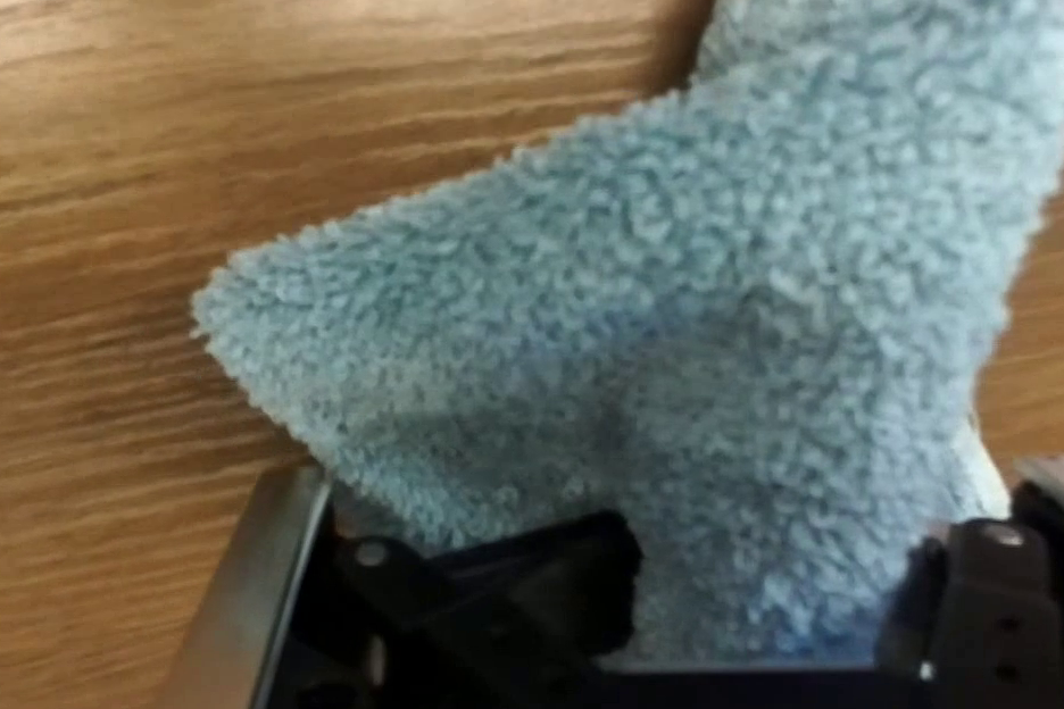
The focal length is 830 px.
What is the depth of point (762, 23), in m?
0.124
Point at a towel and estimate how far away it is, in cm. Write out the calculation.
Pixel: (659, 326)
Endpoints: (197, 319), (1006, 319)
Apparent size = 1006 - 197 = 809 px
Real size ≈ 12.5 cm
Depth = focal length * real size / apparent size = 830 * 12.5 / 809 = 12.8 cm
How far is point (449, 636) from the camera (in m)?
0.098
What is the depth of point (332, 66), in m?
0.132
